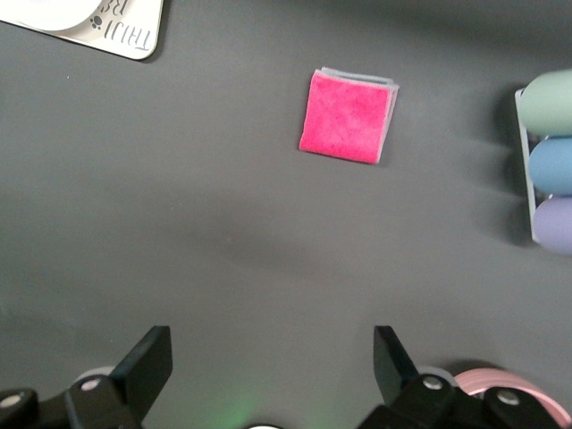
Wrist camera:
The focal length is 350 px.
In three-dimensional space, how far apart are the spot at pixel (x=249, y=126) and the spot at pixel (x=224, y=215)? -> 15.3 centimeters.
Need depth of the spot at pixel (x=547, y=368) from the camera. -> 55.8 centimeters.
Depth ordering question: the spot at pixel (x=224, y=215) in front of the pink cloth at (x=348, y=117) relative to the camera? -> No.
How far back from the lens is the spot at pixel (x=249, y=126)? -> 54.3 centimeters.
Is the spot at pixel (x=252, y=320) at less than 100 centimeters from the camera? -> Yes.
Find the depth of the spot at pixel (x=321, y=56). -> 50.3 centimeters.
